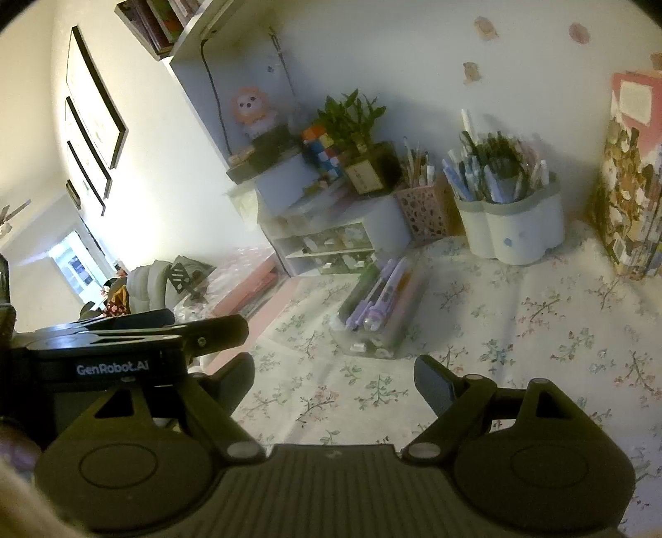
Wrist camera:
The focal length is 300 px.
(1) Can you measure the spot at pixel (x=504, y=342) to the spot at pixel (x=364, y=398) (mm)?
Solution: 155 mm or so.
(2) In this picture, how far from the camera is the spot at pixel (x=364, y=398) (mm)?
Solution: Somewhere near 305 mm.
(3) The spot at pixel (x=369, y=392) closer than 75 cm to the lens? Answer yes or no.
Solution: yes
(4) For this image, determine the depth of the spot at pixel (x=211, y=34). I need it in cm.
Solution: Around 37.4 cm.
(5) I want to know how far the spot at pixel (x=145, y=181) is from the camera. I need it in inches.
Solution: It's roughly 42.4 in from the lens.
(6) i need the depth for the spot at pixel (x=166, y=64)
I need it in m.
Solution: 0.387 m, roughly.
